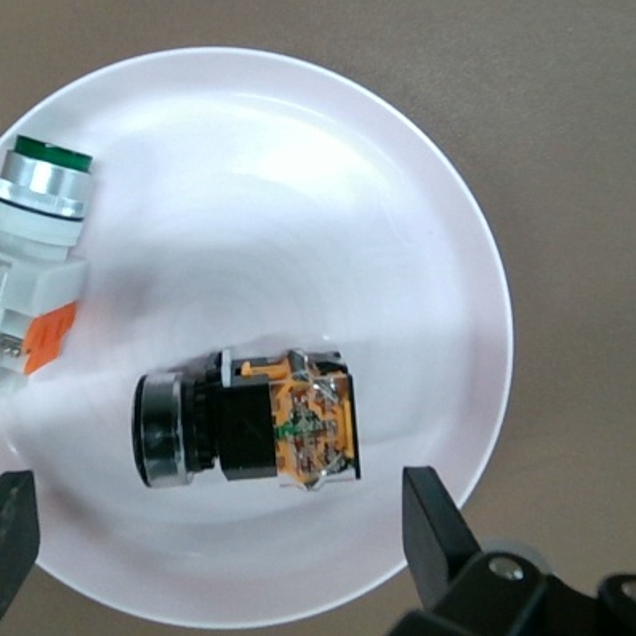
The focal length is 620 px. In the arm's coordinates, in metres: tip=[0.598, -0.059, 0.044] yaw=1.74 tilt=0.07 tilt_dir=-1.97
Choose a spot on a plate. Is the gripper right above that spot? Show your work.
Plate: at (276, 212)
Going straight down, the gripper lands at: (227, 446)
Error right in the picture ~ 0.015 m
Error up in the picture ~ 0.069 m
Picture right, in the arm's axes = (cos(yaw), sin(yaw)) = (cos(1.74), sin(1.74)) = (-0.168, 0.986)
Picture up, in the arm's axes = (-sin(yaw), cos(yaw)) = (-0.986, -0.168)
Move = error right * picture right + error up * picture up = 0.015 * (-0.168, 0.986) + 0.069 * (-0.986, -0.168) = (-0.071, 0.003) m
New position = tip + move = (0.598, -0.059) + (-0.071, 0.003) = (0.527, -0.056) m
Distance to move = sqrt((-0.071)**2 + 0.003**2) = 0.071 m
Lined up (within 0.02 m)? 0.071 >= 0.02, so no
